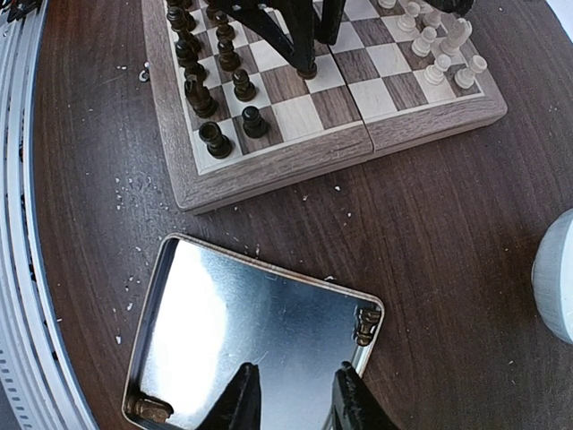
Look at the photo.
Give me the range from the camera to the metal tray @ <179, 269>.
Answer: 0.215m.
Is the spot at <533, 262> less than 0.35m from the camera? Yes or no?
Answer: Yes.
Not the pixel distance, the real one: how far is the metal tray @ <179, 269> from the spot at <308, 240>?
Answer: 0.099m.
Q: distance between the spot at <354, 82> and the spot at <444, 389>?
Answer: 0.259m.
i need the depth for the spot at <308, 240>
Answer: 0.221m.
Based on this photo, what's the distance between the spot at <533, 262> and the spot at <315, 295>?
Answer: 0.207m.
Taking depth into account, what's the distance between the spot at <360, 238> and the spot at <533, 206>?
Answer: 0.180m.
Estimate the distance between the camera and the spot at <354, 82>.
Answer: 0.211m.
